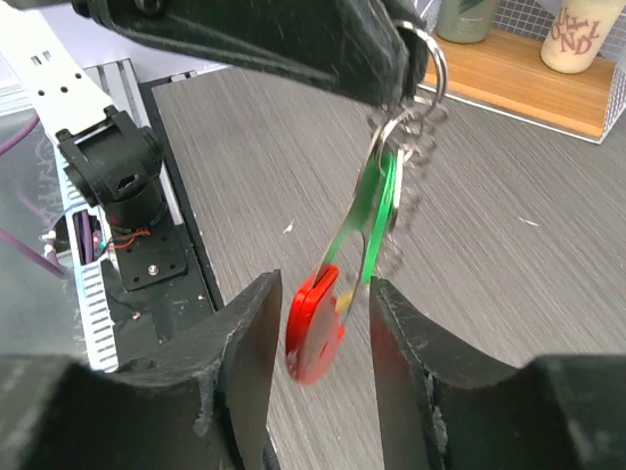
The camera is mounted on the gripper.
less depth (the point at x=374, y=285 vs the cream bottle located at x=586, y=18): The point at x=374, y=285
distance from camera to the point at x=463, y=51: 0.69 m
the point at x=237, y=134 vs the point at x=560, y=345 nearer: The point at x=560, y=345
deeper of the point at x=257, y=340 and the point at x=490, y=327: The point at x=490, y=327
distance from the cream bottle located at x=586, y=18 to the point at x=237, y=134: 0.50 m
